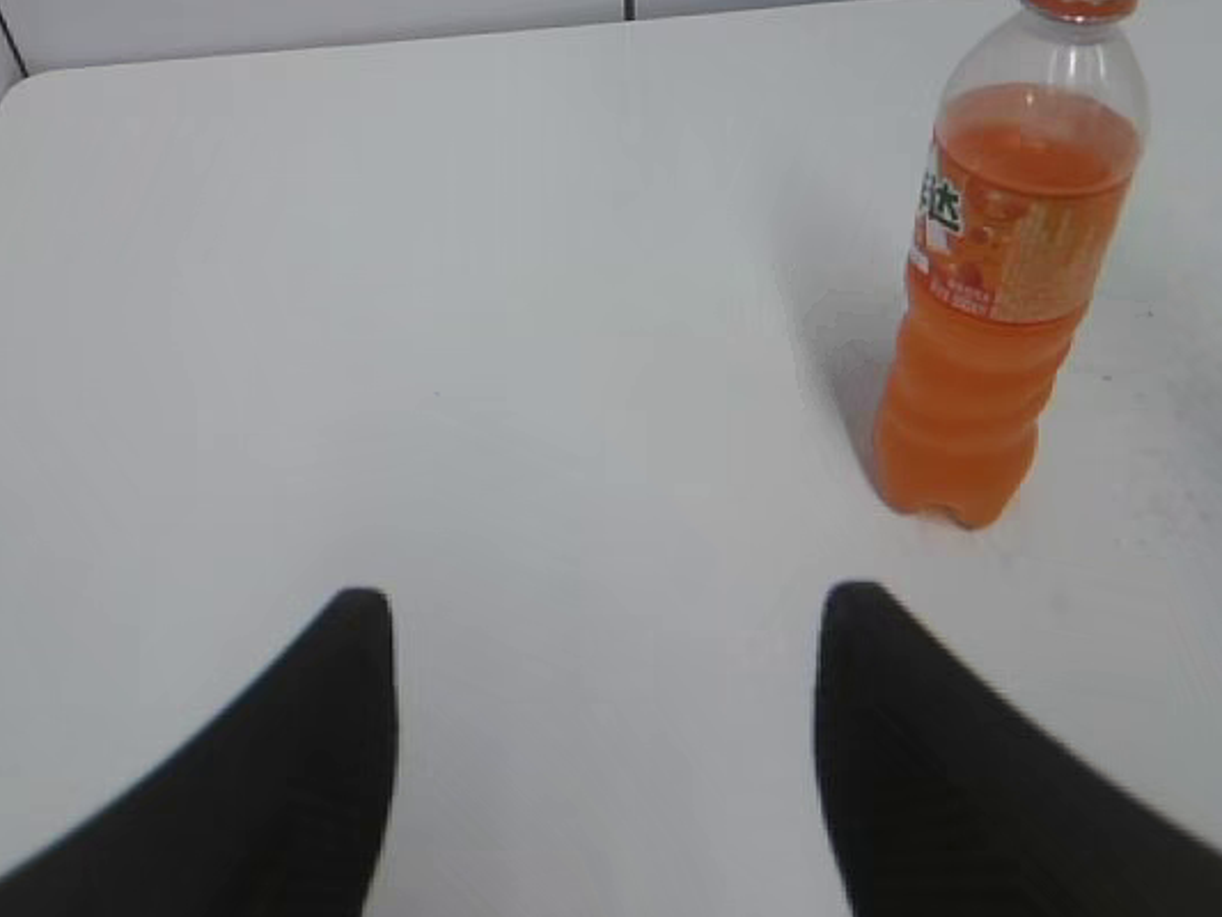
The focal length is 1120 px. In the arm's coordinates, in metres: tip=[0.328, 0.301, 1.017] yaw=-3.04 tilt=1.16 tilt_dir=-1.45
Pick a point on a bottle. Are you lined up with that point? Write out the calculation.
Bottle: at (1005, 262)
Spot straight below the gripper: below the image
Offset right in the image ≈ 0.121 m
Offset up in the image ≈ 0.206 m
Image right, in the arm's axes = (cos(yaw), sin(yaw)) = (cos(-3.04), sin(-3.04)) = (-0.995, -0.101)
Image up, in the arm's axes = (-sin(yaw), cos(yaw)) = (0.101, -0.995)
Move = offset right · image right + offset up · image up = 0.121 · (-0.995, -0.101) + 0.206 · (0.101, -0.995) = (-0.100, -0.217) m
New position = tip + move = (0.328, 0.301) + (-0.100, -0.217) = (0.228, 0.084) m
Distance to move = √((-0.100)² + (-0.217)²) = 0.239 m
Lined up (within 0.02 m)? 0.239 ≥ 0.02, so no
